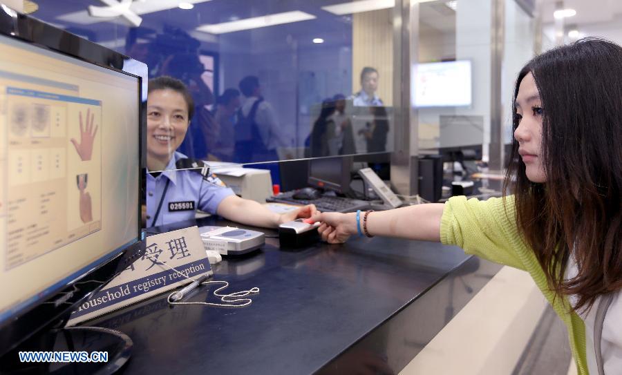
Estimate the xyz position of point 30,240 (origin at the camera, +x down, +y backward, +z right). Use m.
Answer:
(0.05, -0.50, -0.28)

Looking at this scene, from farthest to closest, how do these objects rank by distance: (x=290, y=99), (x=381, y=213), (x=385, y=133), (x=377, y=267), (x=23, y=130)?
(x=385, y=133), (x=290, y=99), (x=381, y=213), (x=377, y=267), (x=23, y=130)

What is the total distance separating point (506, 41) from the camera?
4348mm

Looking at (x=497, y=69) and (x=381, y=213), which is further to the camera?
(x=497, y=69)

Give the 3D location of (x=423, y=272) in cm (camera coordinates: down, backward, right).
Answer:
(18, -107, 24)

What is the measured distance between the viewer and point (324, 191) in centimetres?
217

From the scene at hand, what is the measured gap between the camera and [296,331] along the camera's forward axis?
730 millimetres

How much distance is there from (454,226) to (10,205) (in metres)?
0.92

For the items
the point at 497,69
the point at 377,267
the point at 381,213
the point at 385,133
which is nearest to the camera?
the point at 377,267

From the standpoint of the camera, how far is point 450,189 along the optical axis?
248 centimetres

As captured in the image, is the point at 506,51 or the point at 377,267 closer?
the point at 377,267

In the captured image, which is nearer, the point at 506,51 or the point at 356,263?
the point at 356,263

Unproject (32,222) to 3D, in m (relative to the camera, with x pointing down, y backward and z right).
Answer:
(0.04, -0.50, -0.28)

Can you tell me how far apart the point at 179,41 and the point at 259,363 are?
1096 mm

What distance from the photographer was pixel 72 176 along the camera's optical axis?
1.88 feet

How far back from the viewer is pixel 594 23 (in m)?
6.86

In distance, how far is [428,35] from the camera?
9.35 ft

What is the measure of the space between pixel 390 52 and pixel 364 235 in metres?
1.16

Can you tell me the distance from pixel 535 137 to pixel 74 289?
82 centimetres

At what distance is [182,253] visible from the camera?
94 centimetres

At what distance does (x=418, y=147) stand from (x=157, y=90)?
1.31 m

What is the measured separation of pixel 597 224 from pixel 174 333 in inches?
28.3

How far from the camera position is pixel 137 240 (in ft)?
2.58
